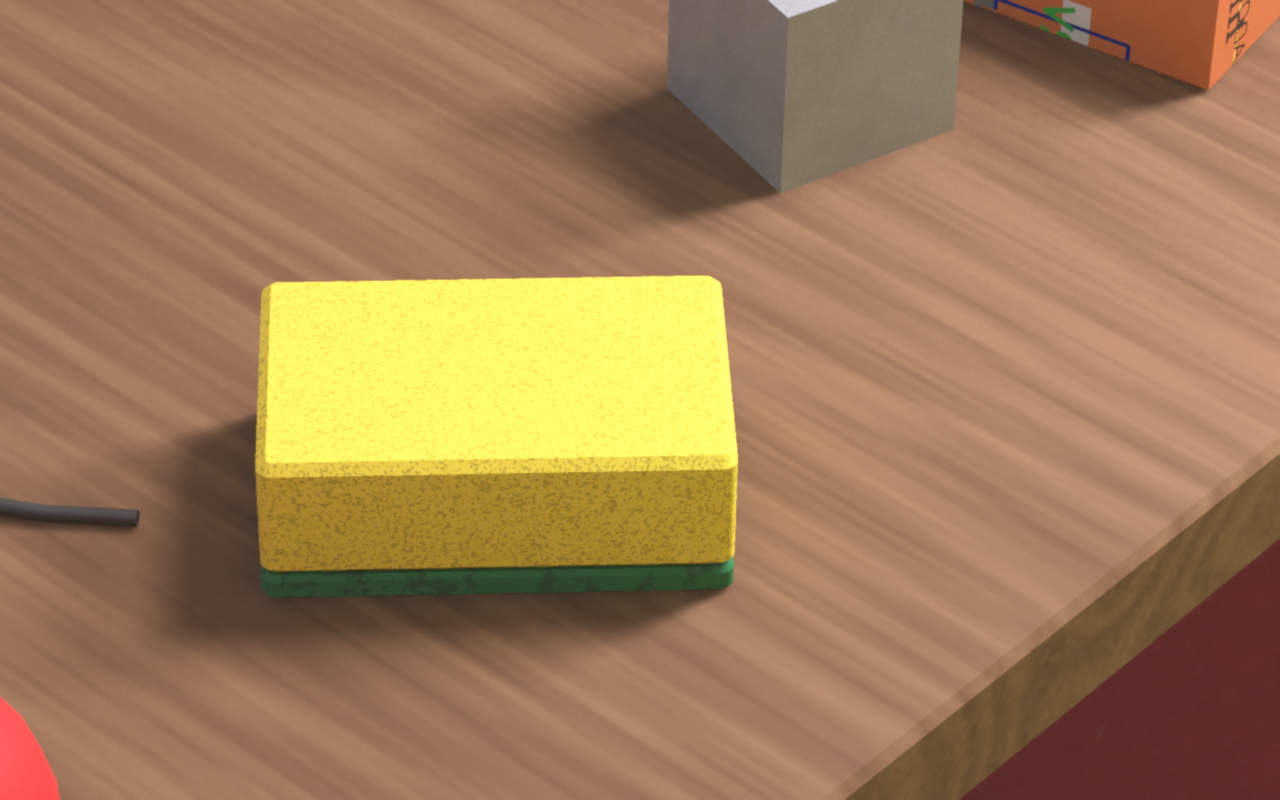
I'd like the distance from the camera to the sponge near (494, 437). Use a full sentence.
From the viewpoint of this photo, the sponge near (494, 437) is 84.8 cm away.
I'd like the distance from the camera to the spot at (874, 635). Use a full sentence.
From the viewpoint of this photo, the spot at (874, 635) is 85.6 cm away.
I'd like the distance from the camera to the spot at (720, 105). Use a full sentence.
From the viewpoint of this photo, the spot at (720, 105) is 97.7 cm away.
